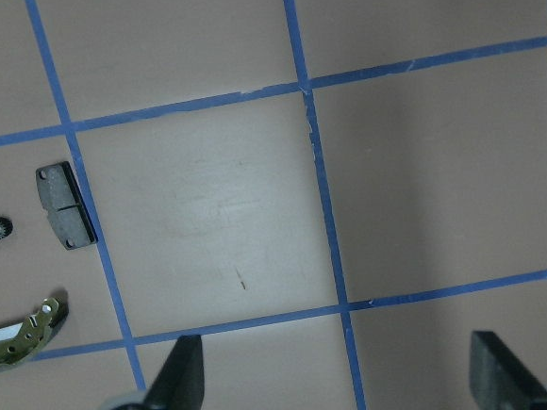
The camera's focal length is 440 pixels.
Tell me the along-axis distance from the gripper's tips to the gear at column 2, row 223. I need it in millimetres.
287
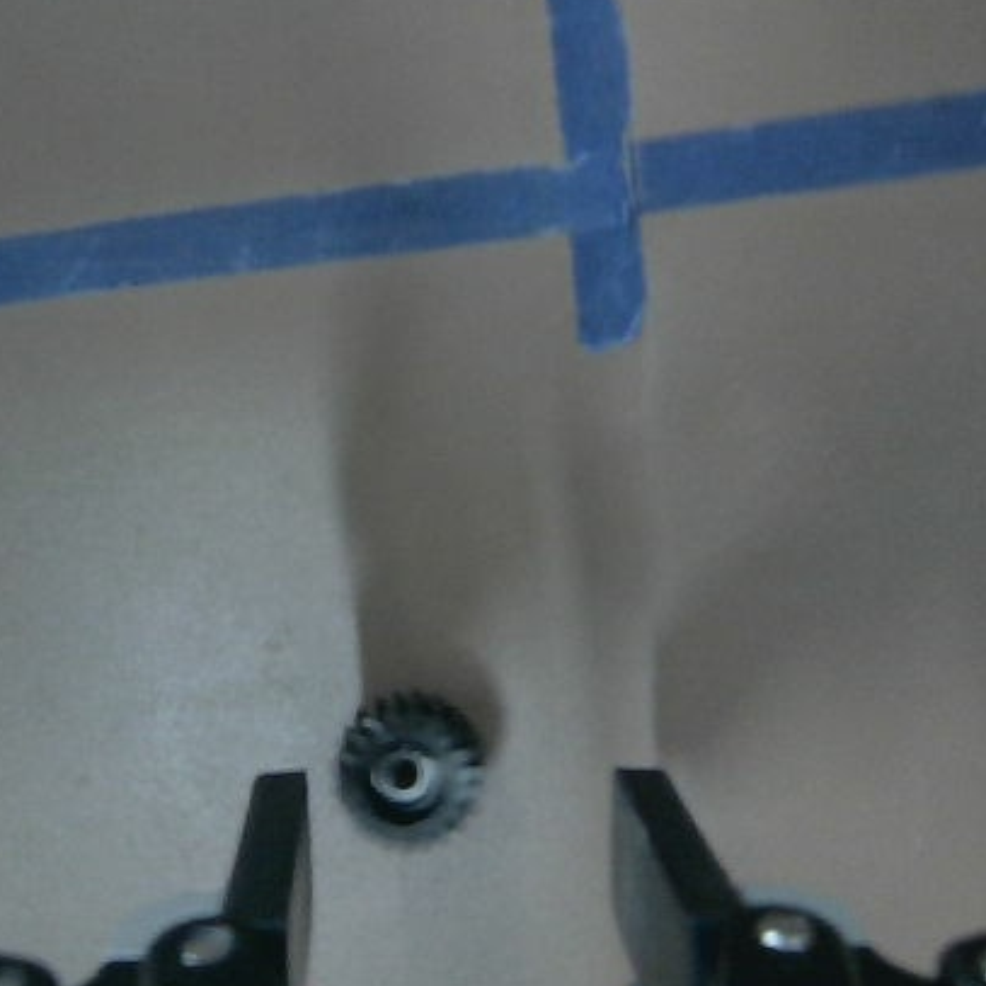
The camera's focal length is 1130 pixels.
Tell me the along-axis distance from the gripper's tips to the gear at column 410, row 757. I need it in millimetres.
17
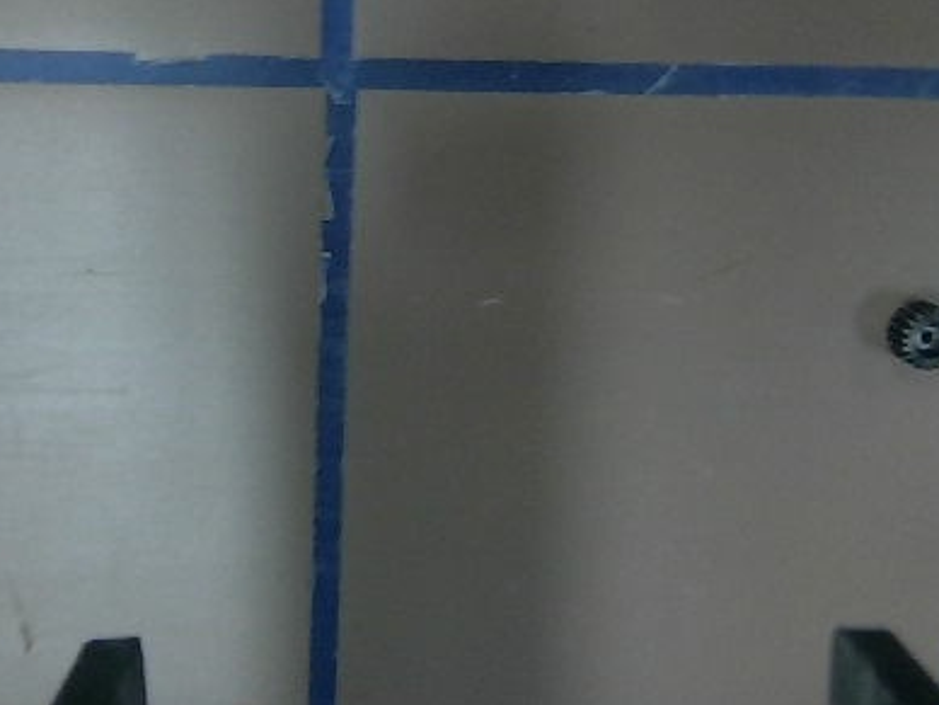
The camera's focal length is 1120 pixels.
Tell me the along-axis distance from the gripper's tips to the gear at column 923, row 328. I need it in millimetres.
224
